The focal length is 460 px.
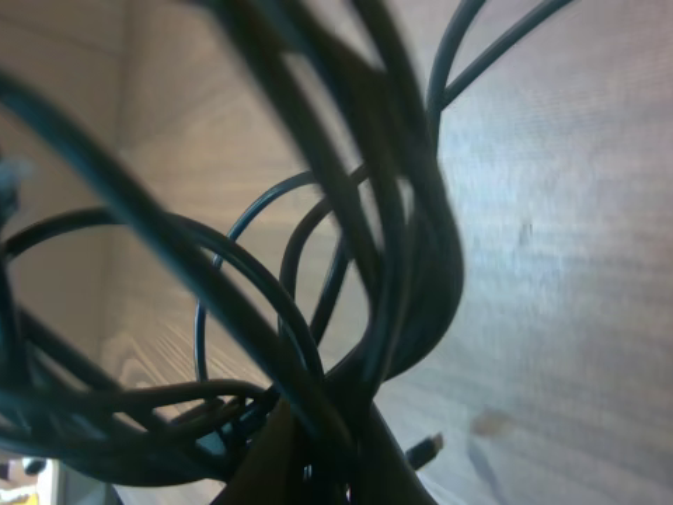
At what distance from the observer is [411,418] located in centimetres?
25.0

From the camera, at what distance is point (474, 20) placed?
0.755 feet

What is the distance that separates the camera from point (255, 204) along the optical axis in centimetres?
38.0

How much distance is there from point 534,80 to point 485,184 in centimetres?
5.0

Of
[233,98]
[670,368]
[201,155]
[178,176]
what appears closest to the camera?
[670,368]

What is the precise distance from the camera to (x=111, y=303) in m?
0.73

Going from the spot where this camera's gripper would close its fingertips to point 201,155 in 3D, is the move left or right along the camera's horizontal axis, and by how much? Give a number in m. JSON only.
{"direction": "left", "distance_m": 0.143}

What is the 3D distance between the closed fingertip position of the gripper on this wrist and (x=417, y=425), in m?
0.17

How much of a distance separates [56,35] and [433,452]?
787 mm

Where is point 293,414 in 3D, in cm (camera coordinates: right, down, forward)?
(-0.8, 2.8, 8.0)

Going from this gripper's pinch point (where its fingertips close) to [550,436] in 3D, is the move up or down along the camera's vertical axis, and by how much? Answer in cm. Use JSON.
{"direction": "down", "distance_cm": 4.3}

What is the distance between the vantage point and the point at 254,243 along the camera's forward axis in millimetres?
386

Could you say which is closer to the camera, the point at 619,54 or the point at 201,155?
the point at 619,54

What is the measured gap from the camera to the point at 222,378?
42.3 centimetres

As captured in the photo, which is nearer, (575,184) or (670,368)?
(670,368)

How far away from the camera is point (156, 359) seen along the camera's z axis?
1.838 feet

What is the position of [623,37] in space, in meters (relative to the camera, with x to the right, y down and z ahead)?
(0.112, -0.084, 0.178)

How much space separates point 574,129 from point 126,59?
29.20 inches

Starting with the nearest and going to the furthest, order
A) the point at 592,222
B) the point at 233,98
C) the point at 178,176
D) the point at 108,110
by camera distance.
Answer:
the point at 592,222, the point at 233,98, the point at 178,176, the point at 108,110

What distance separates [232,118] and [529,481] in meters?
0.37

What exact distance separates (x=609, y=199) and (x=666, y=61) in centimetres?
5.3

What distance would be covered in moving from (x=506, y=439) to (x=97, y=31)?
81.3cm

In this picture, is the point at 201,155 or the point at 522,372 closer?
the point at 522,372

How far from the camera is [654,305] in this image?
0.17m

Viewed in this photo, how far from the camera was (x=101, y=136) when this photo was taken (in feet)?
2.41

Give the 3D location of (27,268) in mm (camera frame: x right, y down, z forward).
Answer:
(-478, 25, 691)

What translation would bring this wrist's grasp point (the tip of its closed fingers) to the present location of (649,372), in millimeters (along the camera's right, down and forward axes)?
(116, 9, 71)
